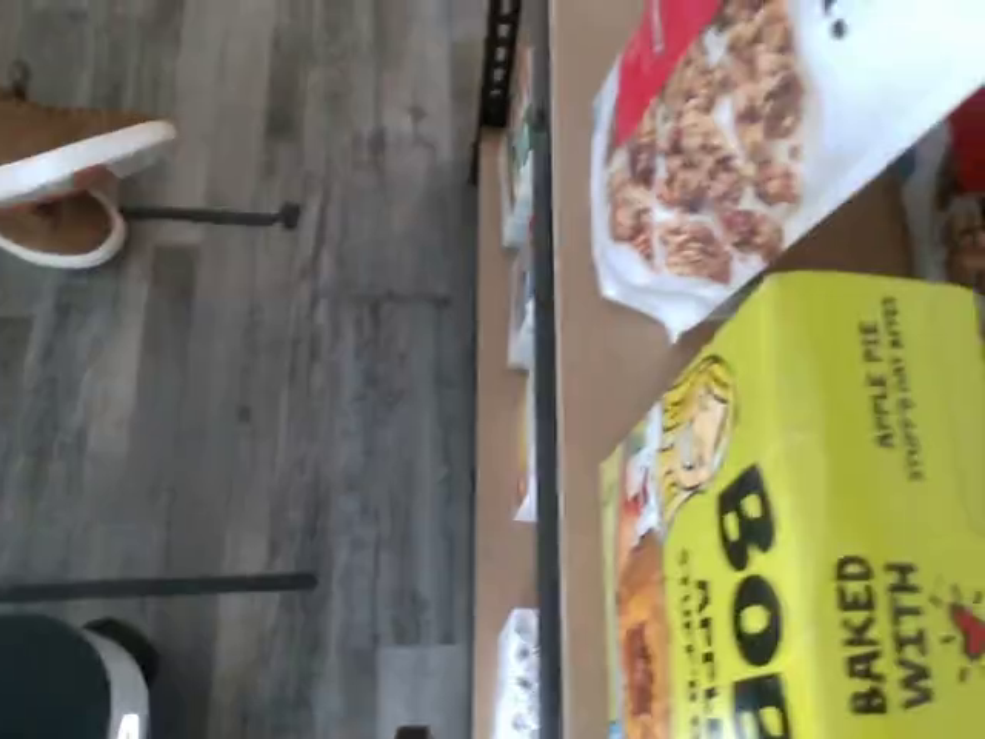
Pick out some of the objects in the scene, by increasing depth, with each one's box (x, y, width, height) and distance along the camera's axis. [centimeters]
1. yellow snack box: [600, 273, 385, 466]; 18.4 cm
2. granola bag: [591, 0, 394, 337]; 27.9 cm
3. granola bag: [900, 89, 85, 239]; 36.2 cm
4. white patterned package: [492, 608, 48, 131]; 75.2 cm
5. brown shoe: [0, 91, 177, 117]; 101.4 cm
6. brown shoe: [0, 192, 126, 77]; 112.6 cm

